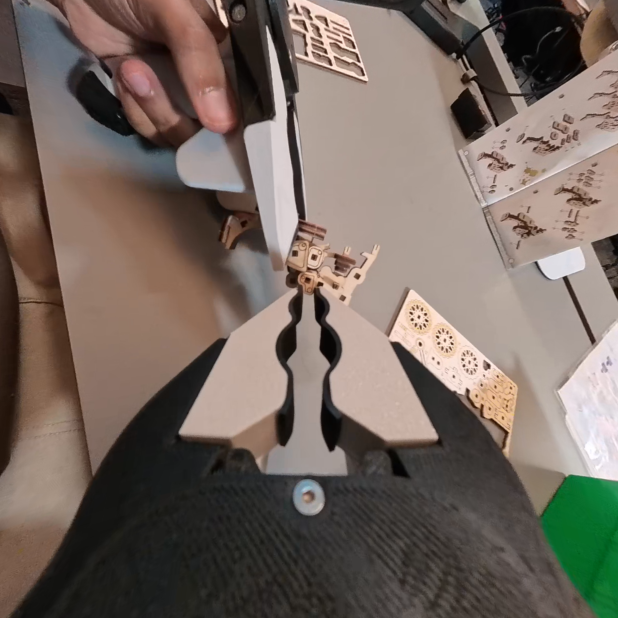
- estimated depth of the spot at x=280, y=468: 164 millimeters
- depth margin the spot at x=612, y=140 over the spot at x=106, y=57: 133 millimeters
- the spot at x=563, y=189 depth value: 305 millimeters
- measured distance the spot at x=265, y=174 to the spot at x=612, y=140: 387 millimeters
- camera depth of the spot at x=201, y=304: 170 millimeters
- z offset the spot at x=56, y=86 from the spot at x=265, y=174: 45 millimeters
